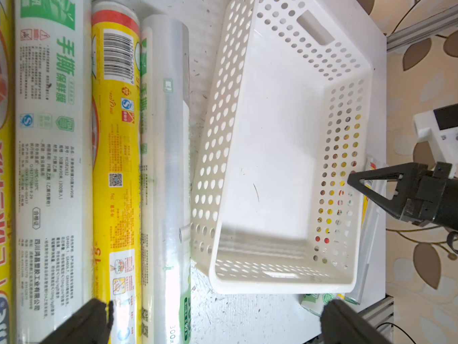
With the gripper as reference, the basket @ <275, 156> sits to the right.
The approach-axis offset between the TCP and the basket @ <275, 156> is 277 mm.
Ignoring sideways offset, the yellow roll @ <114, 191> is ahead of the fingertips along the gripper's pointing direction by 101 mm.
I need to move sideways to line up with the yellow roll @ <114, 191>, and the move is 84 mm left.
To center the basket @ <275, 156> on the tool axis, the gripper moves 94 mm right and 40 mm down.
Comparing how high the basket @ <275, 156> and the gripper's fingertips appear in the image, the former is higher.
